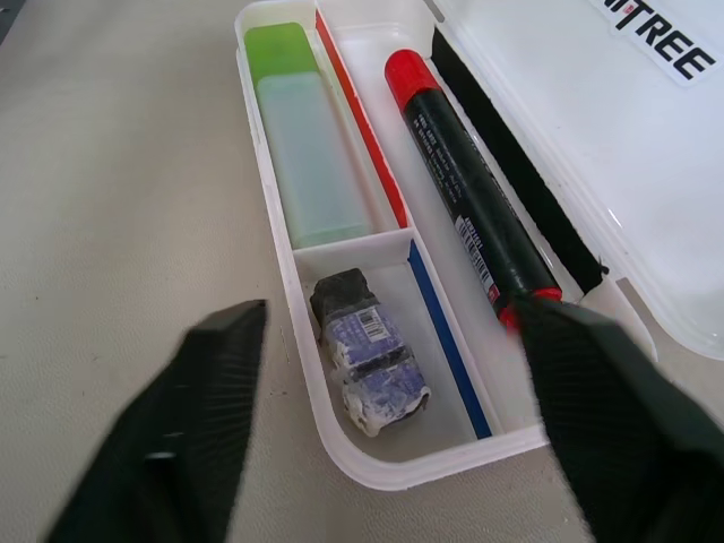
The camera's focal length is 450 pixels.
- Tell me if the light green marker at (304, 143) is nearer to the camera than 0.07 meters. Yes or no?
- no
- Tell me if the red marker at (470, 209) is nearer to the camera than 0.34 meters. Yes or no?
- yes
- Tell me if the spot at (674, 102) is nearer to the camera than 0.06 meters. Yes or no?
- no
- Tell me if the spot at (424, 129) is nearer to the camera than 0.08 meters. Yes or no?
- no
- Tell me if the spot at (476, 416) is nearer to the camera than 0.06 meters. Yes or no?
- no
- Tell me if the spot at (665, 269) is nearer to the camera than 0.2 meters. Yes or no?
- yes
